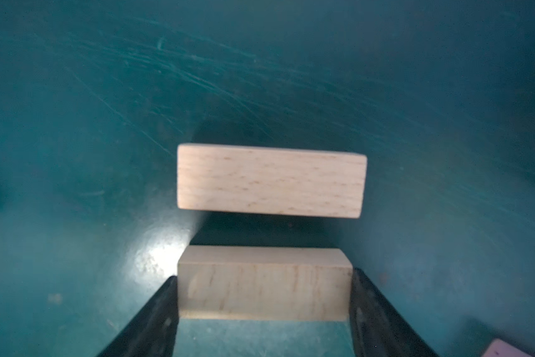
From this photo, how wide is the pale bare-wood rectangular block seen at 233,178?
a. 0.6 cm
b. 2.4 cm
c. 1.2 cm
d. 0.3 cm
b.
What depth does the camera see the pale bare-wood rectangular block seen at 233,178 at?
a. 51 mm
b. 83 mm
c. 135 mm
b.
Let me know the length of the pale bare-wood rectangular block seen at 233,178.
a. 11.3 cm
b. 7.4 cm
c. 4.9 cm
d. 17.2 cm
b.
